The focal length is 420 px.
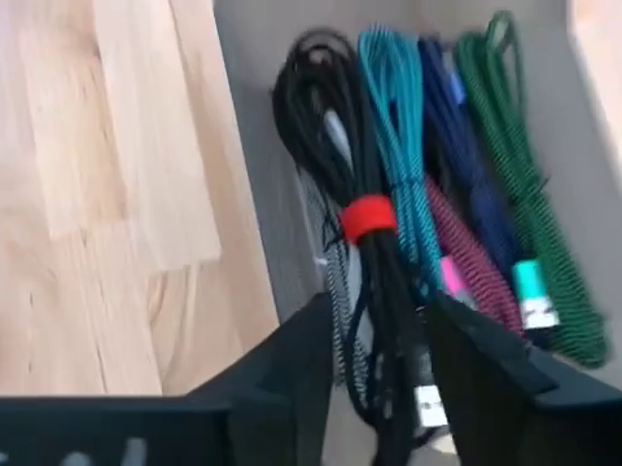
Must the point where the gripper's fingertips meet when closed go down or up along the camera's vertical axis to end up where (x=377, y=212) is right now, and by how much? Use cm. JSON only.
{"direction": "up", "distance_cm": 2.8}

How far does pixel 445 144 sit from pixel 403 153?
2.9 centimetres

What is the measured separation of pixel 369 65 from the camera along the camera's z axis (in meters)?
0.189

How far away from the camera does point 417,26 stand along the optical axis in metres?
0.236

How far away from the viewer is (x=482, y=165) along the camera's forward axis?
19.8cm

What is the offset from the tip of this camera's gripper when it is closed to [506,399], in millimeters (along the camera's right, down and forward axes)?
(12, 7, -44)

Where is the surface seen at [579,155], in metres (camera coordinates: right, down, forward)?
(0.144, -0.041, 0.214)

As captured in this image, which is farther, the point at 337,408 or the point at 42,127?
the point at 42,127

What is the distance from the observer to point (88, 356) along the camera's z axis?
23.0cm

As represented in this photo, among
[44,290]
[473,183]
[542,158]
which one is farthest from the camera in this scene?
[44,290]

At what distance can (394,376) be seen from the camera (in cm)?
16.6

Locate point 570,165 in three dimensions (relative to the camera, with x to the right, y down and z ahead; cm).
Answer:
(13.9, -3.6, 21.4)

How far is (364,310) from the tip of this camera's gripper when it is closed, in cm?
7.6

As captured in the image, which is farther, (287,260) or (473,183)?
(287,260)

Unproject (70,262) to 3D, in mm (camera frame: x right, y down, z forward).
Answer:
(-130, 16, 239)

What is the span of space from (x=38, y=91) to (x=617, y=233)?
0.332m

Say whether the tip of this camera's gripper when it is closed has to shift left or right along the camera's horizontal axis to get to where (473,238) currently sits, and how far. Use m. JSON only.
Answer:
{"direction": "right", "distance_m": 0.055}

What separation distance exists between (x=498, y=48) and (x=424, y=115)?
0.216 ft

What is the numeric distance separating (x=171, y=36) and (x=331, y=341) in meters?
0.229

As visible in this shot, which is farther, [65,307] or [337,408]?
[65,307]

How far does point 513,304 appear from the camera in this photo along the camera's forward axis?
0.180 m

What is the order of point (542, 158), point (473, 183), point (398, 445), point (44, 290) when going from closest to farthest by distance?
point (398, 445)
point (473, 183)
point (542, 158)
point (44, 290)

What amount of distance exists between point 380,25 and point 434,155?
0.092 metres

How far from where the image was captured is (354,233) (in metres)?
0.181

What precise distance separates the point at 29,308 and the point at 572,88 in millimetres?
318

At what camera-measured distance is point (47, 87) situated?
257 mm

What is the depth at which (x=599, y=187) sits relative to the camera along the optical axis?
0.211 meters
